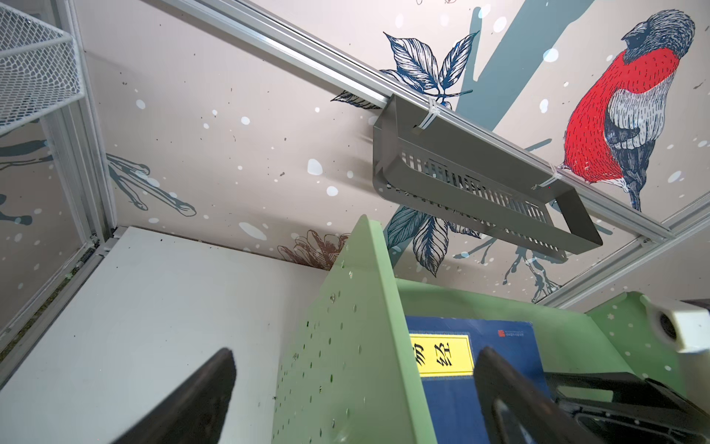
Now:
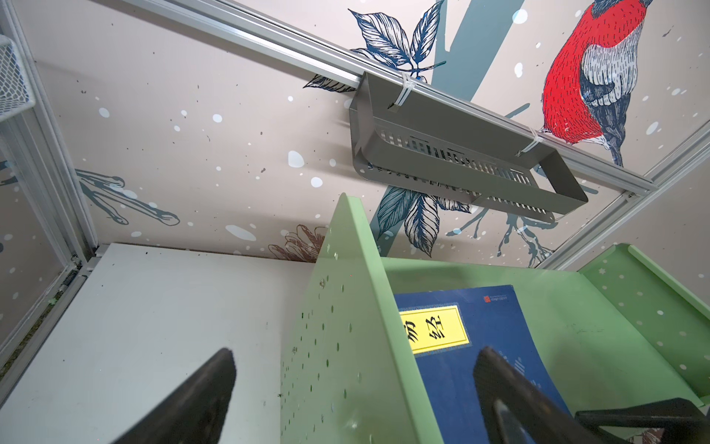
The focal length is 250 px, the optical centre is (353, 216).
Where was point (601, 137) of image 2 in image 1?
[621, 179]
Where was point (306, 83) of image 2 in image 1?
[334, 97]
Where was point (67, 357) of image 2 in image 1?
[78, 333]
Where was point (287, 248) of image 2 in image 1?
[296, 251]
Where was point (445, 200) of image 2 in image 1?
[456, 224]
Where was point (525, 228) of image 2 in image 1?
[534, 259]
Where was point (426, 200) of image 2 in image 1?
[437, 221]
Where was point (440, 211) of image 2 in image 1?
[450, 232]
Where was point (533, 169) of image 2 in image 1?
[548, 203]
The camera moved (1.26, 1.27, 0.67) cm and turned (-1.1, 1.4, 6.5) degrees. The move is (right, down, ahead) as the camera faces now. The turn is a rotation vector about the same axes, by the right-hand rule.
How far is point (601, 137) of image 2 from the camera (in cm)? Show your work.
Same point in image 1: (621, 179)
Lens distortion: small
Corrected for the turn = (621, 179) rotated by (1.1, -1.4, -6.5) degrees = (603, 146)
Parallax in y = 146 - 137 = 9 px, too small to triangulate
Estimated depth ≈ 54.3 cm
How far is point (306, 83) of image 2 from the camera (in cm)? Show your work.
Same point in image 1: (334, 97)
Lens distortion: small, but non-square pixels can throw off triangulation
Estimated depth ≈ 38.4 cm
